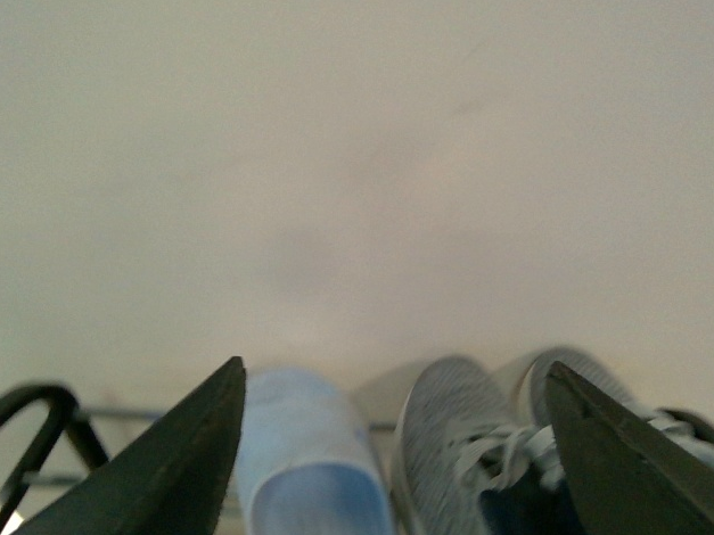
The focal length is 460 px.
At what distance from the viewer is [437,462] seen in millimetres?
274

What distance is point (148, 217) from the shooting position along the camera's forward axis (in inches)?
11.18

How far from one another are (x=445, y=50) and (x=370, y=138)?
0.194ft

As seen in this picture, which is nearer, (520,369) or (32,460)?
(32,460)

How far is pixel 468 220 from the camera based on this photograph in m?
0.287

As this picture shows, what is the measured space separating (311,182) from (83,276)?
6.91 inches

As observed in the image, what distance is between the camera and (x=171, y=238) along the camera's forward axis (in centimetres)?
29.3

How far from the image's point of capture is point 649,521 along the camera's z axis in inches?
2.72

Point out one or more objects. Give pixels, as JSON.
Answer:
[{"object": "sandal", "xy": [305, 470]}]

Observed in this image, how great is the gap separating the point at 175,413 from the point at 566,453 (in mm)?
75

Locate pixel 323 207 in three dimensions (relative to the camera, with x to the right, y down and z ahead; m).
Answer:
(-0.020, -0.037, 0.281)

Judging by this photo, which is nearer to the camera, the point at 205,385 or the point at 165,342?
the point at 205,385

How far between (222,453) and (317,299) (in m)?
0.241

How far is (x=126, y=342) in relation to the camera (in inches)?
13.75

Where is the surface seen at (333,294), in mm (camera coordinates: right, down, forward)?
(-17, 19, 321)

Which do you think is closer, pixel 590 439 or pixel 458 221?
pixel 590 439

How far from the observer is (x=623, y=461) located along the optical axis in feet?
0.243

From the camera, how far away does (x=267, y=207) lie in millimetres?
281
